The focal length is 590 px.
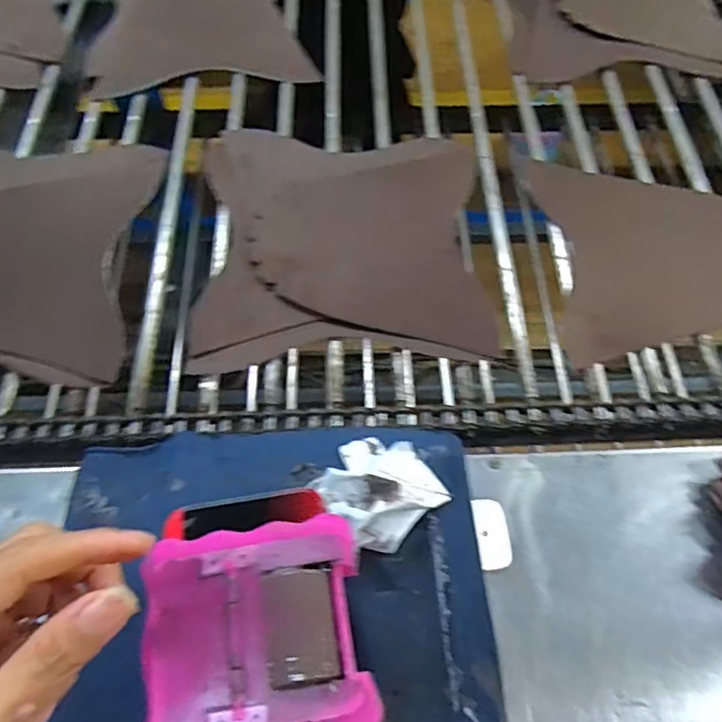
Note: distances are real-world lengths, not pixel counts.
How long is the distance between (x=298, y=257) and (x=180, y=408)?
0.615 feet

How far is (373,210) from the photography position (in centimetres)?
61.6

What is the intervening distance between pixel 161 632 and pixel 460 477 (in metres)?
0.251

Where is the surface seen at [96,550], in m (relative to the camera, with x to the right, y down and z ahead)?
(-0.095, 0.068, 0.209)

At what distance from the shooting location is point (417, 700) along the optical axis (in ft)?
1.217

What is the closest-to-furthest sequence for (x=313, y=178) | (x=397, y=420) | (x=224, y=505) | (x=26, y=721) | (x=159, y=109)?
1. (x=26, y=721)
2. (x=224, y=505)
3. (x=397, y=420)
4. (x=313, y=178)
5. (x=159, y=109)

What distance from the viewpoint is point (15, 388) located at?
1.708ft

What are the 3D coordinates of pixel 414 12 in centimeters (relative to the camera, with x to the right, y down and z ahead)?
(7.3, -46.4, 83.0)

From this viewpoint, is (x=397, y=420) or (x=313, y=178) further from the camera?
(x=313, y=178)

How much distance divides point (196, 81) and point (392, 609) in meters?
0.649

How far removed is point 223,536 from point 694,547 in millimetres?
345

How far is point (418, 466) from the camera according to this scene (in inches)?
17.88

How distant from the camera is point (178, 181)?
25.69 inches

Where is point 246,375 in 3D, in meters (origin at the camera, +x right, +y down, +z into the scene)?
(-0.102, 0.014, 0.527)

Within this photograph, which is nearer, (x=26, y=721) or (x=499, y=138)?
(x=26, y=721)

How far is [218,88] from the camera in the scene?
2.418 feet

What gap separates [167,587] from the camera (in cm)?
29.0

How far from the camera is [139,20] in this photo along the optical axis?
2.566 feet

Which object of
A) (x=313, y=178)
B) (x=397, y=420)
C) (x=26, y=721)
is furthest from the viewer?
(x=313, y=178)

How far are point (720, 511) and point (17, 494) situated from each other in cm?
53.3

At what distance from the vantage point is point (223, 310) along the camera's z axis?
1.839 ft

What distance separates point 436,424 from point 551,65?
522mm

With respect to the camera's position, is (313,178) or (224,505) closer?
(224,505)
